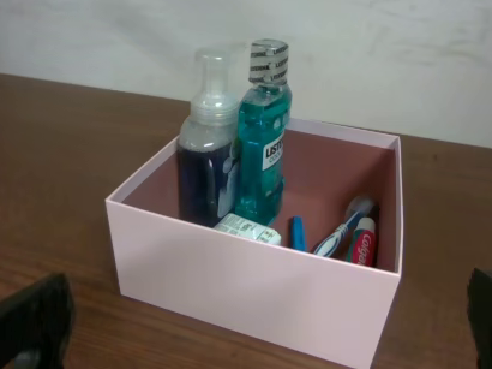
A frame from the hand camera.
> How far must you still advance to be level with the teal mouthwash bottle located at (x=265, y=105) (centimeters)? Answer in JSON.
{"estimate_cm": 22.9}
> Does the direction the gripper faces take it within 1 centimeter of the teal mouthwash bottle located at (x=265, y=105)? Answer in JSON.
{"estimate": false}
